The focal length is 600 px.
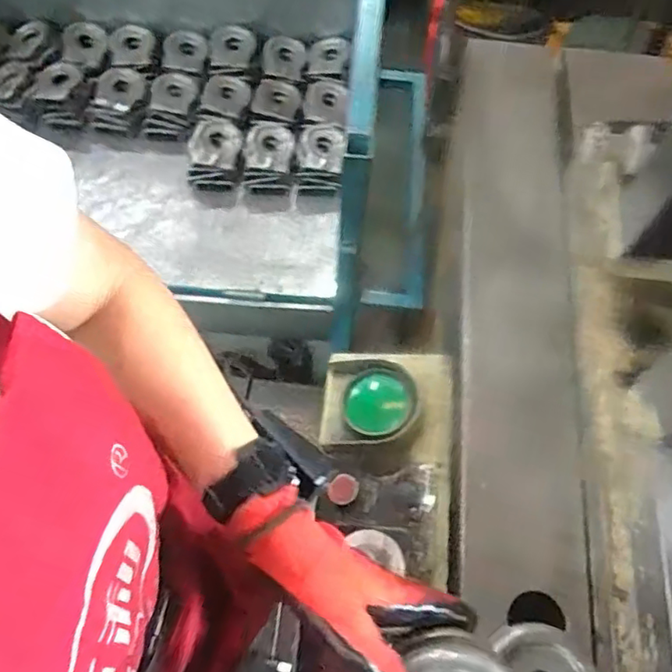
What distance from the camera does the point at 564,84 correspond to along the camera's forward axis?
829 millimetres

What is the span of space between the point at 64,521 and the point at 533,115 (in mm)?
836

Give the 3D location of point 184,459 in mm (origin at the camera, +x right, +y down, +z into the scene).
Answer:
(-96, 79, 380)

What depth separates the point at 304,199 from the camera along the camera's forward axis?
1207mm

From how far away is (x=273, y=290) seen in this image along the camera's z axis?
112.2cm

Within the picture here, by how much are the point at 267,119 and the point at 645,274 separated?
33.33 inches

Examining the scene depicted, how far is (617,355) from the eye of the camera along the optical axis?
59.0cm

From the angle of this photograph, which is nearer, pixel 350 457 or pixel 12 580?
pixel 12 580

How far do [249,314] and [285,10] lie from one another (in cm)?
63.4

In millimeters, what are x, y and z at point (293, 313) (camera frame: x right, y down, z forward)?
(-81, -43, 1146)

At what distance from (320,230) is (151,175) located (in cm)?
35.4

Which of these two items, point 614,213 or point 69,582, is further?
point 614,213

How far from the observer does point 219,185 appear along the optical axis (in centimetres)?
118.2

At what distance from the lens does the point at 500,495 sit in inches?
22.47

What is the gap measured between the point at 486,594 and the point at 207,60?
1.136 meters

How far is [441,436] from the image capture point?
598mm

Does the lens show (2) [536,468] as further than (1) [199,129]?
No

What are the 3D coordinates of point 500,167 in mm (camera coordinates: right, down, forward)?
(249, -256, 906)

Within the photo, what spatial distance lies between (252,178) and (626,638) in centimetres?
97.8

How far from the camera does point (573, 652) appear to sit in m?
0.487

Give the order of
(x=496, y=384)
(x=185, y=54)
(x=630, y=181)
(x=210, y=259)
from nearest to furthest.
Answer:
1. (x=630, y=181)
2. (x=496, y=384)
3. (x=210, y=259)
4. (x=185, y=54)

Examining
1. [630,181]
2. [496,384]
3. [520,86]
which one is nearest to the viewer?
[630,181]

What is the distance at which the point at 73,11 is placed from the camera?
1236 mm
